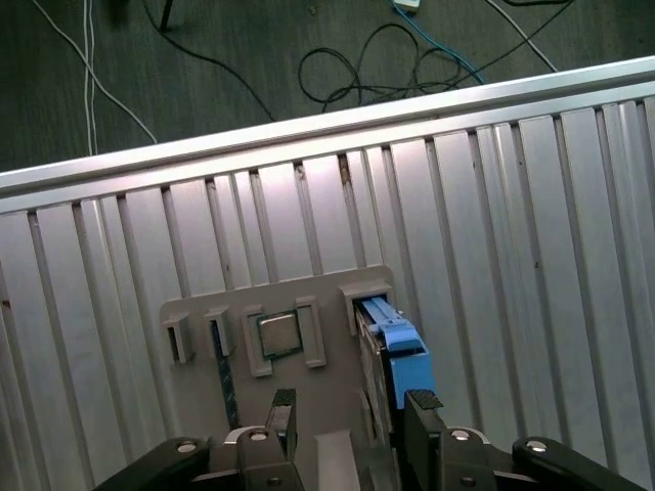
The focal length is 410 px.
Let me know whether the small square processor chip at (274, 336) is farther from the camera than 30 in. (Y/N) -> N
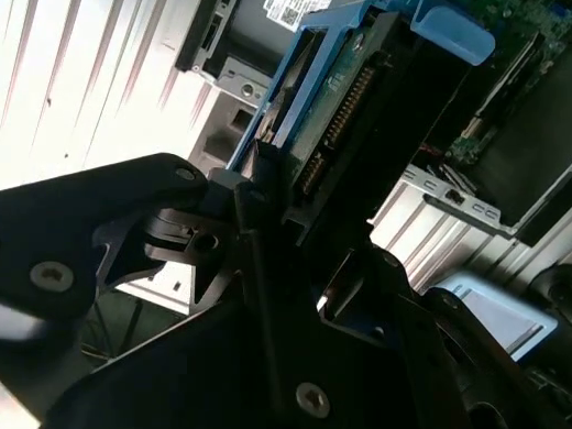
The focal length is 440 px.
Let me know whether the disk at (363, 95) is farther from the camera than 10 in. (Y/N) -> N
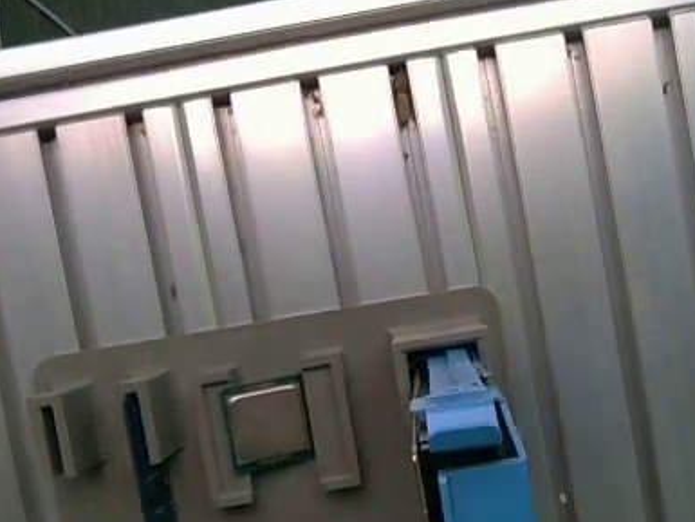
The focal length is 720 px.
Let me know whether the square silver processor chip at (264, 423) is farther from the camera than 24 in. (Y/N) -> N
